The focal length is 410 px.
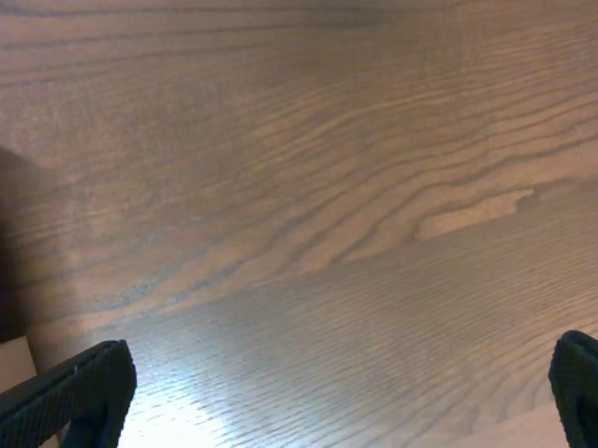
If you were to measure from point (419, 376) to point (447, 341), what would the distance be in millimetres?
39

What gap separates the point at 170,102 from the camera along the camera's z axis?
0.326m

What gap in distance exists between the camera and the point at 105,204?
32.0 centimetres

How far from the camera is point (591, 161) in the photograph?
1.191 feet

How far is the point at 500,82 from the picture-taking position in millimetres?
355

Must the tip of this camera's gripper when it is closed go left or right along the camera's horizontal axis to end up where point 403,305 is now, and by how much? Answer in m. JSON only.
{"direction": "right", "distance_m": 0.082}

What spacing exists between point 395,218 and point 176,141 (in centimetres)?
19.0

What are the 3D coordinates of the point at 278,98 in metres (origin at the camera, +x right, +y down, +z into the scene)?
(-0.016, -0.103, 0.335)

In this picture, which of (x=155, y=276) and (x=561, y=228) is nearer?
(x=155, y=276)

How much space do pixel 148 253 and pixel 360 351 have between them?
188 millimetres

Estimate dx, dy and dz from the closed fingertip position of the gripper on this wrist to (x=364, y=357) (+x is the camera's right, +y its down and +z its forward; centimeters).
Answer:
(4.8, 7.8, 24.3)

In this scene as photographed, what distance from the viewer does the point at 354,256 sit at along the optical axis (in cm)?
33.8

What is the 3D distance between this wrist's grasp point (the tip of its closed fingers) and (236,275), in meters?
0.241

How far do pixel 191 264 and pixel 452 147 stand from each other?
243mm

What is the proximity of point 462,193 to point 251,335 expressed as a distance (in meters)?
0.219

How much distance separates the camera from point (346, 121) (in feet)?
1.115

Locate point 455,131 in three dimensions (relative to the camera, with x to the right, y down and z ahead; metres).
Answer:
(0.140, -0.083, 0.350)

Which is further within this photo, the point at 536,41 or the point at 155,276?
the point at 536,41

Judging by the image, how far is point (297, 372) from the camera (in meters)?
0.332

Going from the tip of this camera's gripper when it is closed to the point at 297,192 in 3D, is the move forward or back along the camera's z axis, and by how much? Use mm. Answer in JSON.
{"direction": "forward", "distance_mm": 240}

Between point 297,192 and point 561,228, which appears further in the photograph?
point 561,228

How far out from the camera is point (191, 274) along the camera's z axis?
12.80 inches

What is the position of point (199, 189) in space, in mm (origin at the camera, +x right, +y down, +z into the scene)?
(-78, -27, 327)

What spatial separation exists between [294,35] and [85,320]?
279 mm

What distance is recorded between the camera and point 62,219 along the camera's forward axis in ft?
1.039
